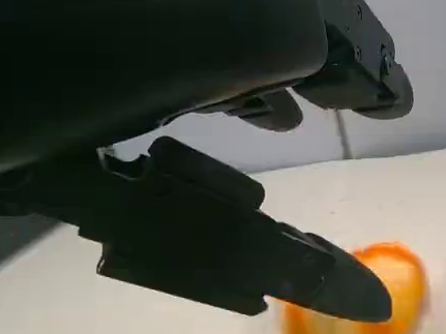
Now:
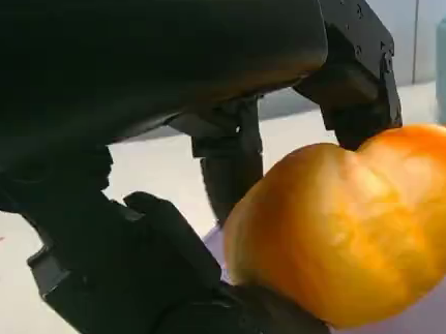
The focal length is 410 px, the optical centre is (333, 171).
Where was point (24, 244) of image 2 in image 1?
[356, 218]
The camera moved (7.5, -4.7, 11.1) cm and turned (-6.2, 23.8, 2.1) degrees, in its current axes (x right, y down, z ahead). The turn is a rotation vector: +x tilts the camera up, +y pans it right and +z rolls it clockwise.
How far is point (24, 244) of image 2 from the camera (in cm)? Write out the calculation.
In image 1: (356, 218)
Lens distortion: too large to triangulate
Depth ≈ 29.6 cm
